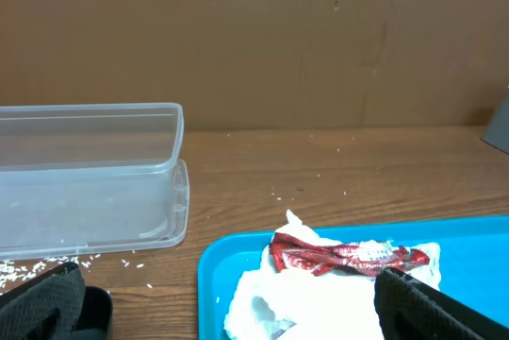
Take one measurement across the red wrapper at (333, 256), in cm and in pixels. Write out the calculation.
Real size ≈ 13.9 cm
Endpoints: (270, 251), (425, 265)
Size in pixels = √((425 − 270)² + (265 − 251)²) = 156 px
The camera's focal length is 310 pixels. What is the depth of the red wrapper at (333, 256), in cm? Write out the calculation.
Distance = focal length × real size ÷ size in pixels = 310 × 13.9 ÷ 156 = 27.6 cm
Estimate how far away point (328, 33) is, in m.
0.541
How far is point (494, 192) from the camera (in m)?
0.442
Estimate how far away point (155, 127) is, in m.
0.445
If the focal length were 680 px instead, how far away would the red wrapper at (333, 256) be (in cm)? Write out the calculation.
Distance = focal length × real size ÷ size in pixels = 680 × 13.9 ÷ 156 = 60.6 cm
